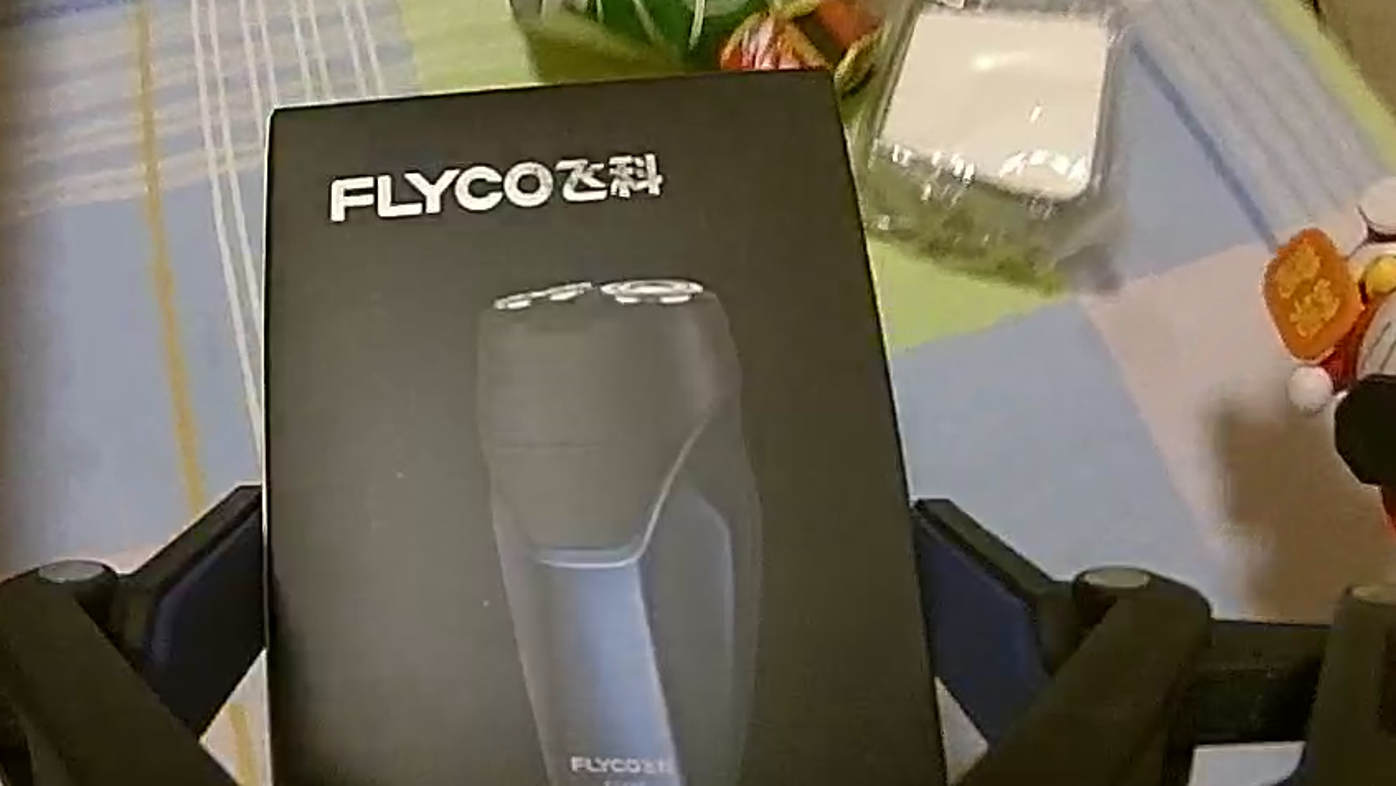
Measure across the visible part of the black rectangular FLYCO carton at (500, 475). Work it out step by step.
True size ~ 7.3 cm
Opposite edges: (266, 488), (900, 454)
Size in pixels = sqrt((900 - 266)**2 + (488 - 454)**2) = 635 px
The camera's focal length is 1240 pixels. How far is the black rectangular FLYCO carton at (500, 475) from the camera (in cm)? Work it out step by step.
Distance from the camera = focal length * true size / size in pixels = 1240 * 7.3 / 635 = 14.3 cm
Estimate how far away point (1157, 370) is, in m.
0.297
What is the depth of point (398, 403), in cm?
14.1
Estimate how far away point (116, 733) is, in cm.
7.3
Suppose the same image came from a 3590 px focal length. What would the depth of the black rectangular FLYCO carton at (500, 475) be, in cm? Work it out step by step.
Distance from the camera = focal length * true size / size in pixels = 3590 * 7.3 / 635 = 41.3 cm
